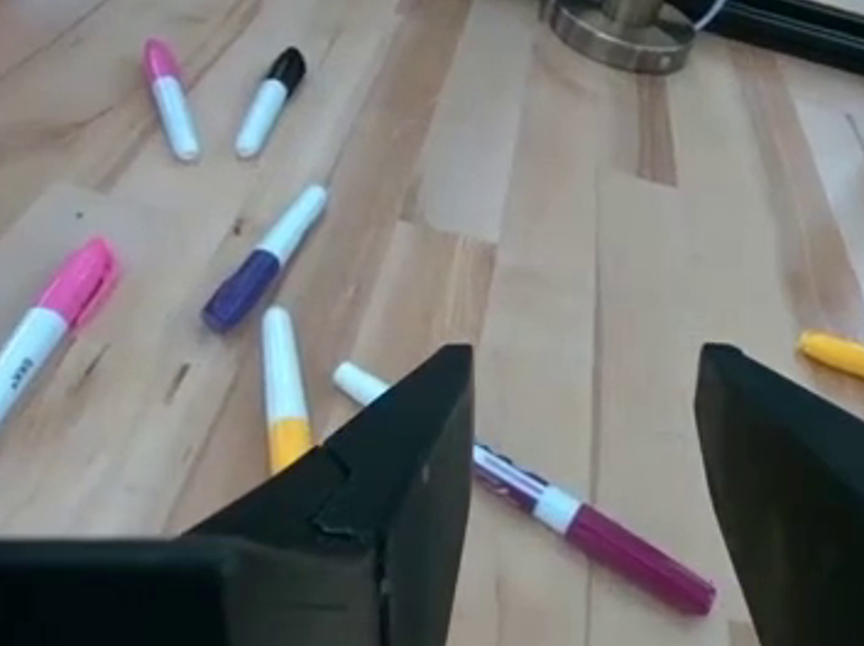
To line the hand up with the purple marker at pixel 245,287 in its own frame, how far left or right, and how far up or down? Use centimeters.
left 10.6 cm, down 5.2 cm
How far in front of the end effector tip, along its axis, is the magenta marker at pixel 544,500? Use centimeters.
approximately 10.4 cm
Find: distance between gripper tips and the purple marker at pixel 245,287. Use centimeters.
approximately 19.7 cm
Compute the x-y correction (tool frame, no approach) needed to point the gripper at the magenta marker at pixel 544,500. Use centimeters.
left 0.3 cm, down 9.9 cm
